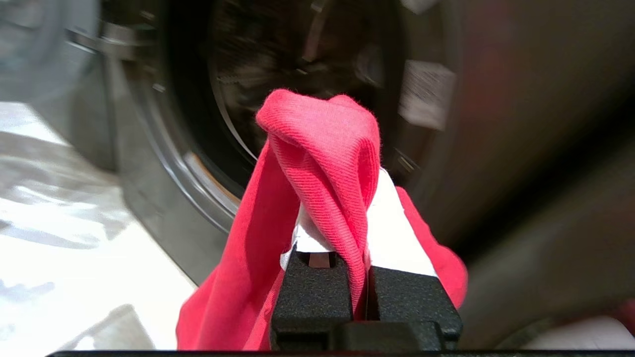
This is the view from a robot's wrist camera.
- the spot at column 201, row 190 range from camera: 626 millimetres
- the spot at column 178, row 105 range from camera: 587 millimetres
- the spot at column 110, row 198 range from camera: 890 millimetres
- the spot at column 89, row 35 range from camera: 491 millimetres
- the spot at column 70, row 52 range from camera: 516 millimetres
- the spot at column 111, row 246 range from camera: 803 millimetres
